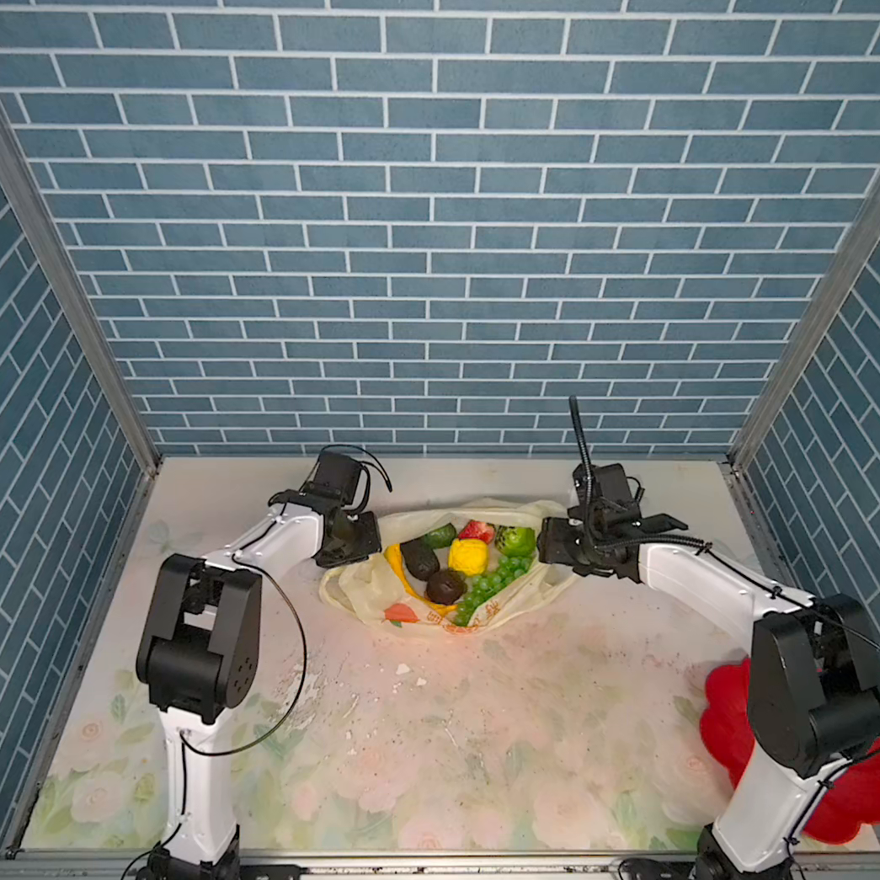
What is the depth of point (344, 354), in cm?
108.7
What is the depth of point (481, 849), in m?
0.792
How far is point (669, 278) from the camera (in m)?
0.980
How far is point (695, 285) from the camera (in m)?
0.985
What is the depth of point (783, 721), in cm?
50.0
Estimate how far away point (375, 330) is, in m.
1.048
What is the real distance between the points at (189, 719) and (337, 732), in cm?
35.4
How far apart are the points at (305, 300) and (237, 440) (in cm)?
36.7
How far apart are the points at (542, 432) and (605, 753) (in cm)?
60.9
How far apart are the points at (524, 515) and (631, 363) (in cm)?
37.2
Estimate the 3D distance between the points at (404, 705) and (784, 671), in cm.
54.9
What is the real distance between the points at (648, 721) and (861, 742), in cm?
40.8
